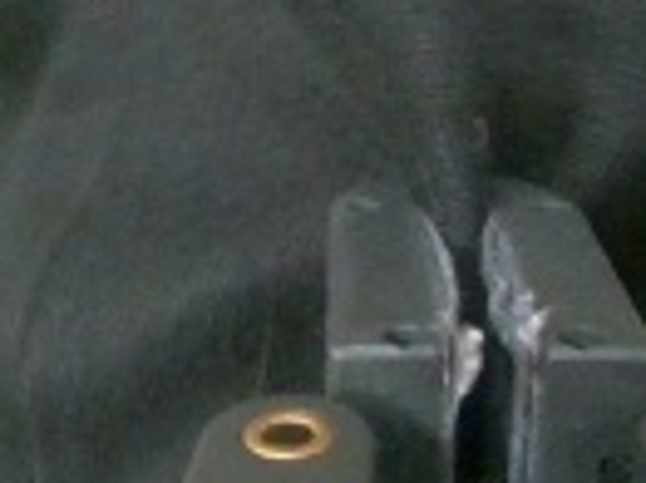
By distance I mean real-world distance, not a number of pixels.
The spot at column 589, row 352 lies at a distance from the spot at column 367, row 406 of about 1.7 centimetres.
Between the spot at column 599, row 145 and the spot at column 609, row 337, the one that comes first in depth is the spot at column 609, row 337.
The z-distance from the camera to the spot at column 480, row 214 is 12.2 centimetres.
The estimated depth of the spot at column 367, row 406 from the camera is 8.2 centimetres.
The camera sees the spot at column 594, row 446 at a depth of 8.0 centimetres.
